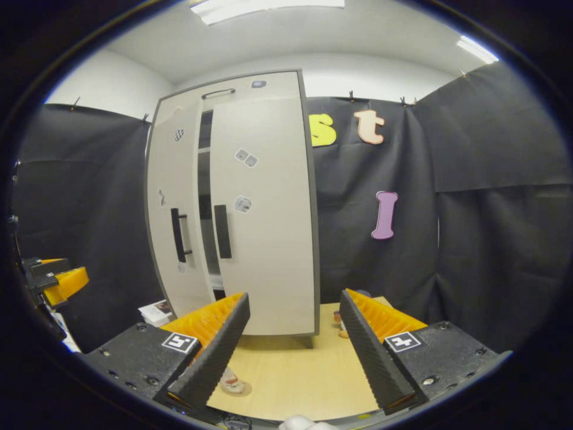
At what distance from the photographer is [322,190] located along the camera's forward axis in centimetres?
101.0

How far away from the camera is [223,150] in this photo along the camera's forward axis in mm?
409

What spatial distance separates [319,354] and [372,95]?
162.0 centimetres

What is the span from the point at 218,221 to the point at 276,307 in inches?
11.19

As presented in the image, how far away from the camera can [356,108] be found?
0.959m

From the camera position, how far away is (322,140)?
1.016m

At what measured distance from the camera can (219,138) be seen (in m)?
0.407

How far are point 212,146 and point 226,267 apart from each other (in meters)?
0.336

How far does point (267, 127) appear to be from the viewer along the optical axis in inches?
15.64

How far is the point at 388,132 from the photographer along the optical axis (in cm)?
90.1

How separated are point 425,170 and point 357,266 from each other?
0.723m

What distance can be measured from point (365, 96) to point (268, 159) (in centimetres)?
106.8

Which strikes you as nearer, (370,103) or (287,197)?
(287,197)

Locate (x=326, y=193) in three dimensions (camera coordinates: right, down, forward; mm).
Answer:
(217, -130, 1004)

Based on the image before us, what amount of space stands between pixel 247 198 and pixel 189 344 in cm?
37.5

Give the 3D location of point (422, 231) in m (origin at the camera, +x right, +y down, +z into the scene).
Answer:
(0.748, 0.097, 0.845)

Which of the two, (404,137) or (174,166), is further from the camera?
(404,137)

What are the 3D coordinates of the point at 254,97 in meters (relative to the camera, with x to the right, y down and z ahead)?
(-0.083, -0.339, 0.392)

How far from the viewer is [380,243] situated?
0.929 metres

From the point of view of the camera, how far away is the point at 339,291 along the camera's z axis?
981 mm
